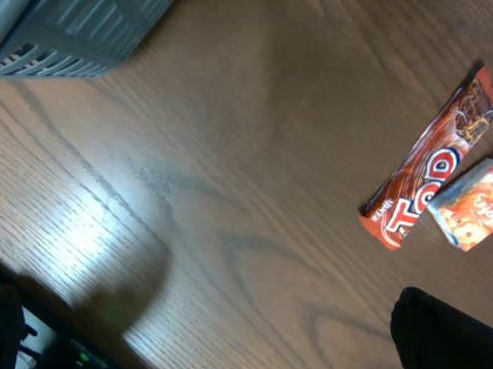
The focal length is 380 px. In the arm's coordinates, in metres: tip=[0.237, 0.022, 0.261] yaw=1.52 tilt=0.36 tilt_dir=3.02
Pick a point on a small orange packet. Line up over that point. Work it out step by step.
Small orange packet: at (484, 198)
Spot straight below the gripper: (197, 180)
Gap right in the picture: about 0.252 m
Gap up in the picture: about -0.008 m
Picture right, in the arm's axes = (cos(yaw), sin(yaw)) = (cos(1.52), sin(1.52)) = (0.051, 0.999)
Picture up, in the arm's axes = (-sin(yaw), cos(yaw)) = (-0.999, 0.051)
Move = gap right * picture right + gap up * picture up = 0.252 * (0.051, 0.999) + (-0.008) * (-0.999, 0.051) = (0.021, 0.251) m
Goal = tip + move = (0.237, 0.022) + (0.021, 0.251) = (0.258, 0.273) m
Length of the move = sqrt(0.021^2 + 0.251^2) = 0.252 m
Lined up already (within 0.02 m)? 0.252 >= 0.02, so no
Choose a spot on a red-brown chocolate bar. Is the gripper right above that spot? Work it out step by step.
Red-brown chocolate bar: at (474, 108)
Spot straight below the gripper: (197, 180)
Gap right in the picture: about 0.245 m
Gap up in the picture: about 0.070 m
Picture right, in the arm's axes = (cos(yaw), sin(yaw)) = (cos(1.52), sin(1.52)) = (0.051, 0.999)
Picture up, in the arm's axes = (-sin(yaw), cos(yaw)) = (-0.999, 0.051)
Move = gap right * picture right + gap up * picture up = 0.245 * (0.051, 0.999) + 0.070 * (-0.999, 0.051) = (-0.057, 0.248) m
Goal = tip + move = (0.237, 0.022) + (-0.057, 0.248) = (0.180, 0.270) m
Length of the move = sqrt((-0.057)^2 + 0.248^2) = 0.254 m
Lined up (within 0.02 m)? 0.254 >= 0.02, so no
